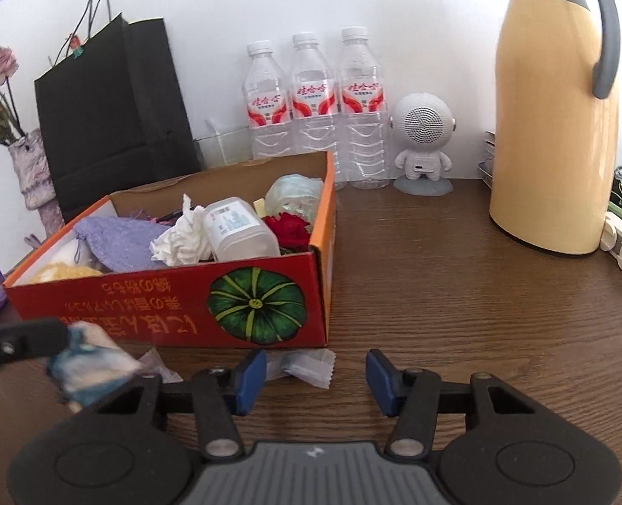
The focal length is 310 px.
Tell me the distance from the viewpoint to the spot at pixel (487, 221). In inches, please. No need to be exact. Return JSON.
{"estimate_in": 12}

Tell me the distance from the viewpoint to the spot at pixel (535, 376). In inches, please. No need to be exact. Return JSON.
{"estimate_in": 5}

Tell me the distance from the viewpoint to the spot at pixel (339, 97). In inches, please. No need to be exact. Return JSON.
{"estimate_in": 15}

Tell me the distance from the viewpoint to the spot at pixel (142, 389). In inches, please. No need to be exact. Return JSON.
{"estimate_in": 3}

Tell me the distance from the viewpoint to the spot at pixel (147, 192). In inches, please. No need to be exact. Return JSON.
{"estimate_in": 15}

Tell me the distance from the viewpoint to the spot at pixel (263, 112). In inches, please. No need to be exact. Return JSON.
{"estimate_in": 15}

Determine whether the spot at pixel (136, 480) is positioned at a distance of less than 0.6 in from the camera. Return JSON.
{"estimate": false}

